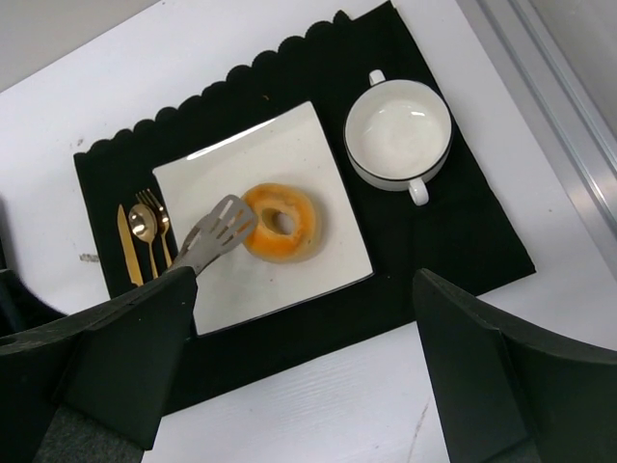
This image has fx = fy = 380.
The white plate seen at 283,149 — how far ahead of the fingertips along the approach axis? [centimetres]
That'd be 27.0 cm.
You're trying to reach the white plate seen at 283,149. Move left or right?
Confirmed: left.
